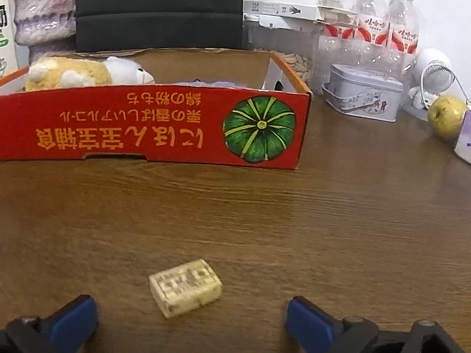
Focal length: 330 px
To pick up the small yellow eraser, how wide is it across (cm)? I'd put it at 3.3 cm.
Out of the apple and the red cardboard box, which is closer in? The red cardboard box.
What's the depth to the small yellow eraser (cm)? Close to 15.8 cm.
